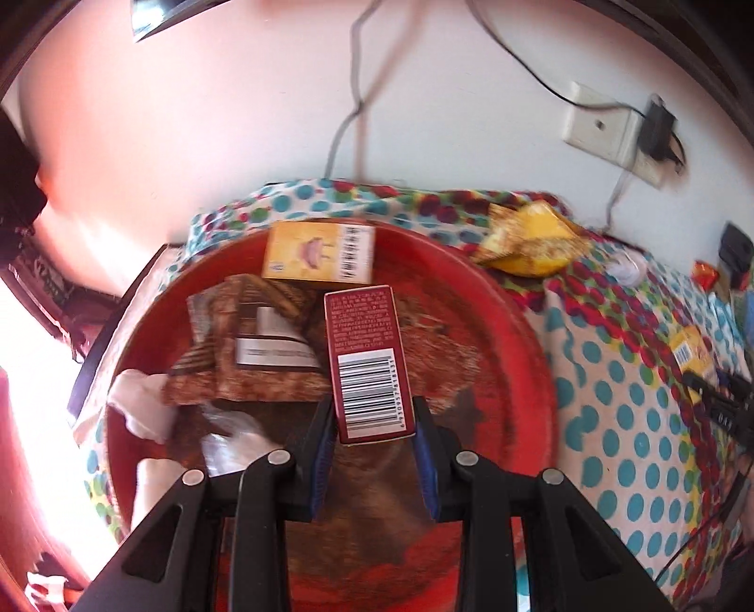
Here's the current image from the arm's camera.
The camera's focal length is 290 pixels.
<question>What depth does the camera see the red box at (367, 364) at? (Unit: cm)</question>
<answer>10.8cm</answer>
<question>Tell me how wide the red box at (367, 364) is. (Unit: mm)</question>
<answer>28mm</answer>
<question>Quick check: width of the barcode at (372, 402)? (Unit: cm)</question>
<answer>2.1cm</answer>
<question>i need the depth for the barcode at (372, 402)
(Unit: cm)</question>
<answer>10.3cm</answer>
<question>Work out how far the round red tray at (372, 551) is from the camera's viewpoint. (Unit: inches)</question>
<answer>5.3in</answer>
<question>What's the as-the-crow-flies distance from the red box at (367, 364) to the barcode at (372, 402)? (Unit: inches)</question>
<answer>0.6in</answer>
